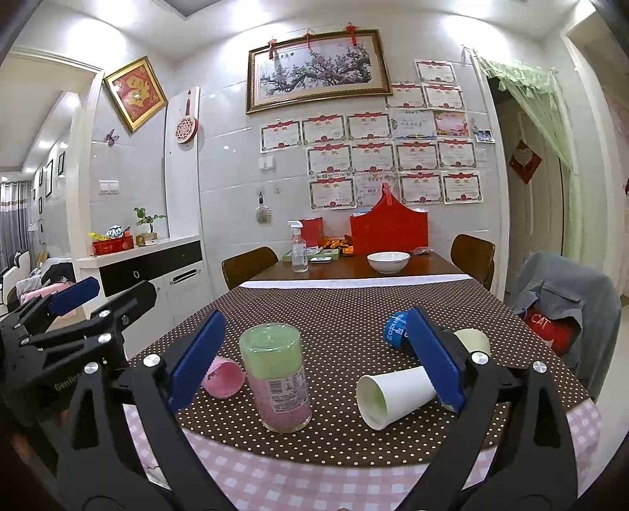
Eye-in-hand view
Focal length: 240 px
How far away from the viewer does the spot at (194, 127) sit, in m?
1.507
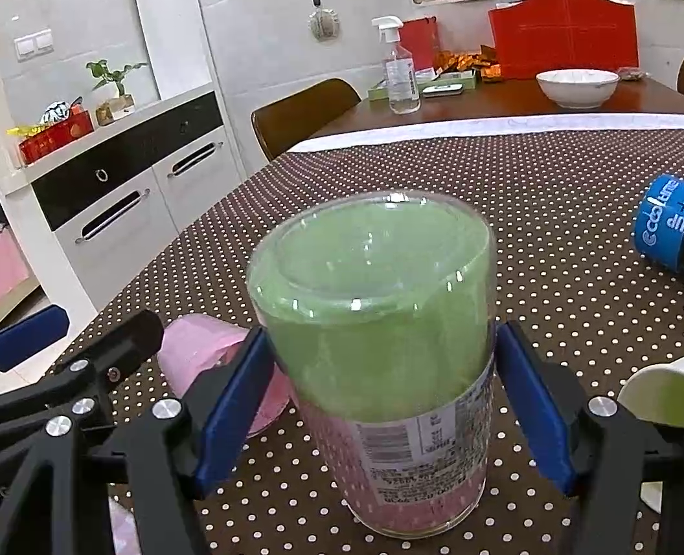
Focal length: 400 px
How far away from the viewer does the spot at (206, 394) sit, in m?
0.091
